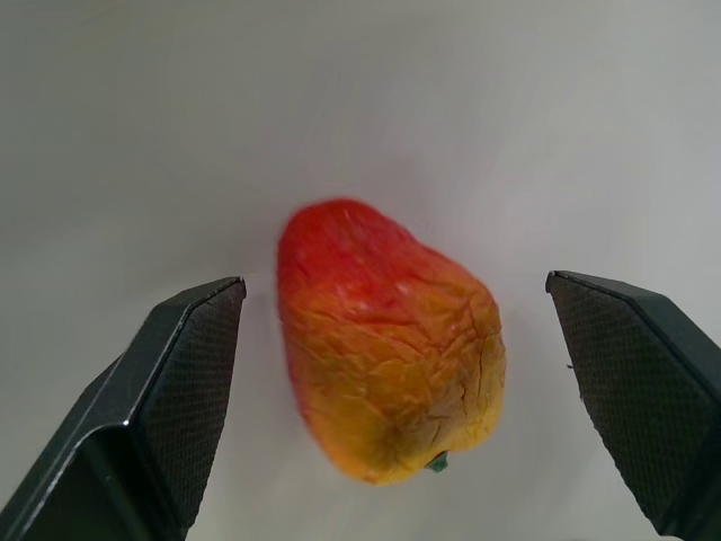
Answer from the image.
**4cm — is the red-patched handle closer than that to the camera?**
I don't see any red-patched handle in this image.

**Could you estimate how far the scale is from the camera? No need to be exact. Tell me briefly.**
No scale in view, so I can't say.

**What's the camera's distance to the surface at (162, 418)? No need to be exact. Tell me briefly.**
About 6cm.

